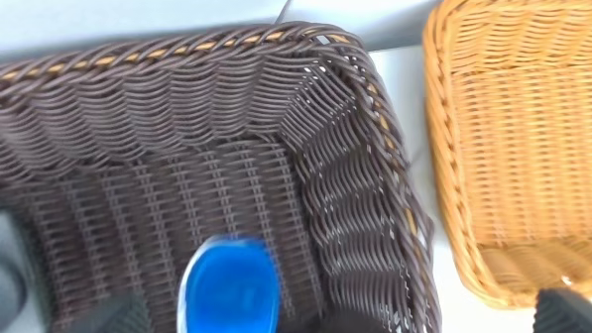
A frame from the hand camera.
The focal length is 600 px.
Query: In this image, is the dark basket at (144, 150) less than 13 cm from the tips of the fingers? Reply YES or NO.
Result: NO
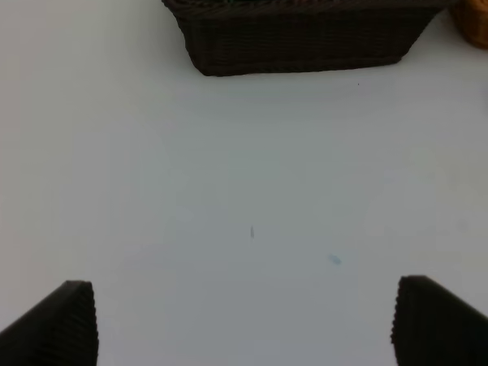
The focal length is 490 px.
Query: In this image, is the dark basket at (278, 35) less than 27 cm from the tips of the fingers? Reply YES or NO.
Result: NO
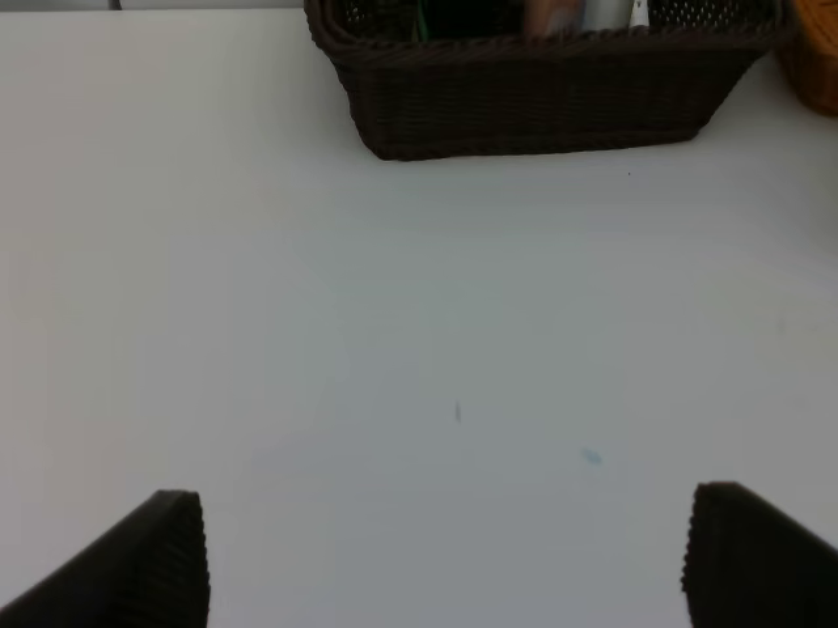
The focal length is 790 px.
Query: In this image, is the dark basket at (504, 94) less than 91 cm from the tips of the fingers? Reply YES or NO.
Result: YES
